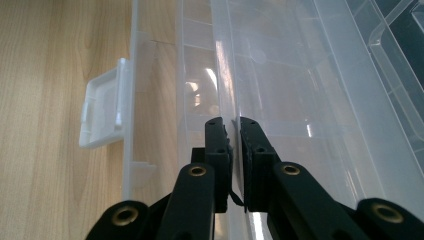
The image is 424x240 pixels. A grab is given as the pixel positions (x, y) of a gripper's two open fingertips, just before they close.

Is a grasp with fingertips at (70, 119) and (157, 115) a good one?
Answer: Yes

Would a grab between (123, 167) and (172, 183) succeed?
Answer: No

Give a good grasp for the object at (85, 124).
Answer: [[76, 78], [160, 115]]

